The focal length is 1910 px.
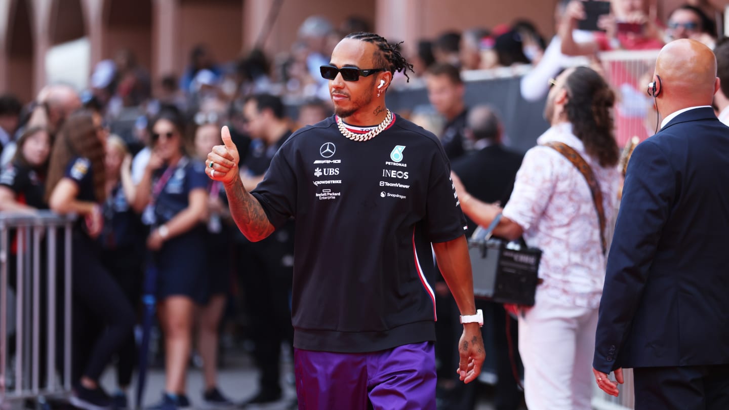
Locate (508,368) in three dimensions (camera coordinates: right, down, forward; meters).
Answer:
(1.00, 1.15, 13.34)

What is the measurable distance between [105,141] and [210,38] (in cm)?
3073

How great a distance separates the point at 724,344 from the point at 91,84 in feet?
94.4

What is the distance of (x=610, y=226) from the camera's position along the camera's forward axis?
10.6 metres

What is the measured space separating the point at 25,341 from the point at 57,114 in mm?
2820

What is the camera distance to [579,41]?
13.8 meters

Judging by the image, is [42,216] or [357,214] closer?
[357,214]

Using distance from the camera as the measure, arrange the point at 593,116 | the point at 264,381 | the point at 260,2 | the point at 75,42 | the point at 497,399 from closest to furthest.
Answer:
1. the point at 593,116
2. the point at 497,399
3. the point at 264,381
4. the point at 260,2
5. the point at 75,42

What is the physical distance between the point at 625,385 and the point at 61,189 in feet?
14.7

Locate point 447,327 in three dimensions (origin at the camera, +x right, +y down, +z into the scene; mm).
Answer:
(660, 979, 15203)

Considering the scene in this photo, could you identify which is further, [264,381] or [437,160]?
[264,381]

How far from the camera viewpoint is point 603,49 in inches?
561

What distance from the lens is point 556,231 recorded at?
9648 mm

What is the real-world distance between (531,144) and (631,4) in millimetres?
2310

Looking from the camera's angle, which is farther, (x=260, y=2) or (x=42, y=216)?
(x=260, y=2)

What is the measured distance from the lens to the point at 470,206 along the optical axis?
9961 mm

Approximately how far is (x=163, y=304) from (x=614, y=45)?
4.16m

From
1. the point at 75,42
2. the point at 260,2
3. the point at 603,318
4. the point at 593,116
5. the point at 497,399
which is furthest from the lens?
the point at 75,42

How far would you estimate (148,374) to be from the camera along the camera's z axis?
1912cm

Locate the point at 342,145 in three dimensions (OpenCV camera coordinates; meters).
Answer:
(-0.09, -0.24, 7.71)

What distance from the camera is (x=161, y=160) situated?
15.5 metres

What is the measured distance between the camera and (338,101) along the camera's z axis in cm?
766

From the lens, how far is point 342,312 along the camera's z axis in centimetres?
756
